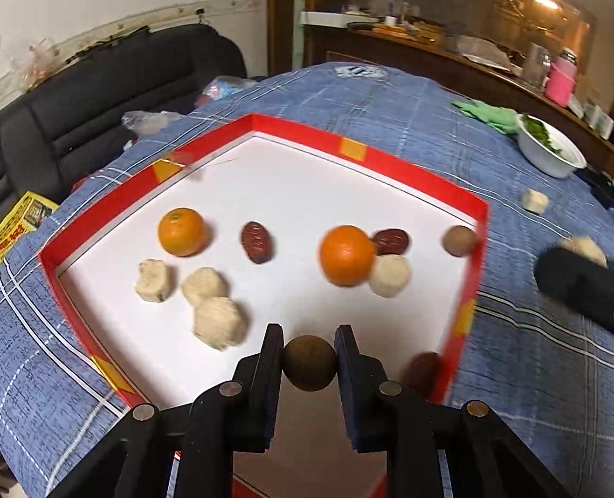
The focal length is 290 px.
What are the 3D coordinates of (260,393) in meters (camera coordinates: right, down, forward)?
(-0.013, 0.041, 0.074)

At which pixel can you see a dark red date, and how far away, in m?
(257, 241), 0.176 m

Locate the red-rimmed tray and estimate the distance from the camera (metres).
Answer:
[425, 214], 0.233 metres

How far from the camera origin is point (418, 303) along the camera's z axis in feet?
0.565

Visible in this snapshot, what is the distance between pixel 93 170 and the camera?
2.432 feet

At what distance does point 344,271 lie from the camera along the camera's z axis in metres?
0.158

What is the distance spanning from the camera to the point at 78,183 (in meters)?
0.593

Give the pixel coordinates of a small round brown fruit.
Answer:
[310,362]

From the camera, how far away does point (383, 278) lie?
0.550ft

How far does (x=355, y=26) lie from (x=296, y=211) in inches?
37.45

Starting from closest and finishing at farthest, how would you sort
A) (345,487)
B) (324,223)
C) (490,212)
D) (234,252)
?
(345,487) → (234,252) → (324,223) → (490,212)

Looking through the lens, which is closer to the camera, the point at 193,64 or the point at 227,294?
the point at 227,294

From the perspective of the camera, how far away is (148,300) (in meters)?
0.156

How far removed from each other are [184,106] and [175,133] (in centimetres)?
81.2

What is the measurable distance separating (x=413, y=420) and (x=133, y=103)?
1.173m

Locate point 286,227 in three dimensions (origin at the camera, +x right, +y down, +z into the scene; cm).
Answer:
(-1.5, -1.6, 21.0)

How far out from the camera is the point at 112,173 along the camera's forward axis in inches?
9.56

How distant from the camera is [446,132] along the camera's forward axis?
371mm

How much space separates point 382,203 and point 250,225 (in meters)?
0.117
